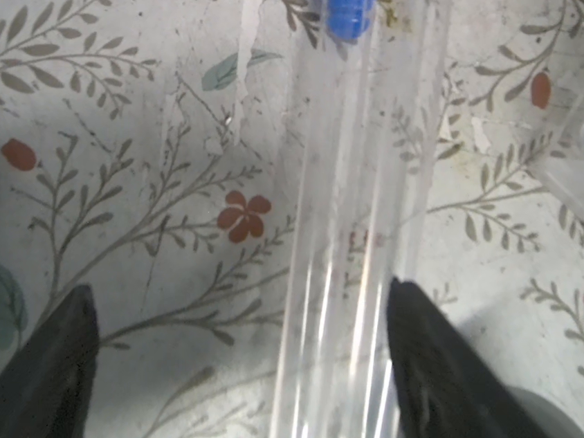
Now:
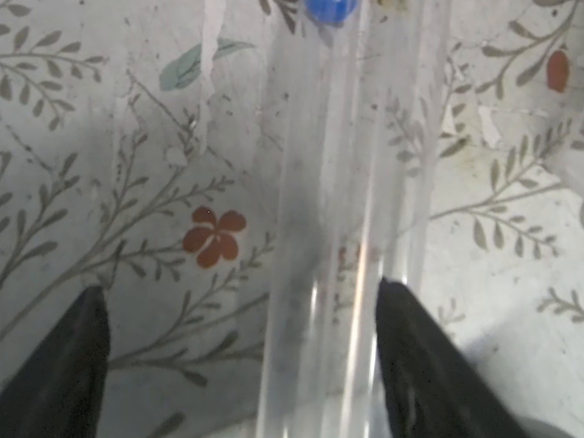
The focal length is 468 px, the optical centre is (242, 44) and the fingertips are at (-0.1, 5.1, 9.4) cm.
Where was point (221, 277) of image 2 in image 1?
[248, 252]
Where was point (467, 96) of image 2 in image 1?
[461, 108]
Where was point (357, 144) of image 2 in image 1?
[367, 145]
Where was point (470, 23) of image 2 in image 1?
[465, 46]
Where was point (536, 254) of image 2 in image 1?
[520, 248]
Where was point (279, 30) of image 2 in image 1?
[303, 44]
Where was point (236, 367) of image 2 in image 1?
[259, 330]
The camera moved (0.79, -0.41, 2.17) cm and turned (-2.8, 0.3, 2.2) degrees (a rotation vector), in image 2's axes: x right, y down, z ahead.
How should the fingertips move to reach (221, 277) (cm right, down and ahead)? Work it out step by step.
Match in image 1: (248, 252)
Lens distortion: small
Corrected for the turn = (248, 252) rotated by (2.8, -0.3, -2.2) degrees = (253, 225)
Disparity in y = 225 - 277 = -52 px
Pixels from centre = 225 - 44 = 181 px
Depth = (focal length * move down - pixels from centre * move ahead) / disparity = (468 * (-0.41) - 181 * 2.17) / (-52) = (-191.88 - 392.77) / (-52) = -584.65 / (-52) = 11.2 cm
Right of the camera ~ -0.5 cm
Down from the camera ~ 5.2 cm
From the fingertips = (right, down, depth) - fingertips = (-0.5, 5.2, 11.2) - (-0.1, 5.1, 9.4) = (-0.4, 0.1, 1.8) cm
Is that point where the fingertips would close? no
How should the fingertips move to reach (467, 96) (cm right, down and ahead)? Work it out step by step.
Match in image 1: (461, 108)
Lens distortion: small
Corrected for the turn = (461, 108) rotated by (2.8, -0.3, -2.2) degrees = (459, 76)
Disparity in y = 76 - 96 = -20 px
Pixels from centre = 76 - 44 = 32 px
Depth = (focal length * move down - pixels from centre * move ahead) / disparity = (468 * (-0.41) - 32 * 2.17) / (-20) = (-191.88 - 69.44) / (-20) = -261.32 / (-20) = 13.1 cm
Right of the camera = (x - centre x) * depth / focal length = (467 - 242) * 13.1 / 468 = 6.3 cm
Down from the camera = (y - centre y) * depth / focal length = (96 - 44) * 13.1 / 468 = 1.5 cm
From the fingertips = (right, down, depth) - fingertips = (6.3, 1.5, 13.1) - (-0.1, 5.1, 9.4) = (6.4, -3.6, 3.7) cm
Is that point where the fingertips would close? no
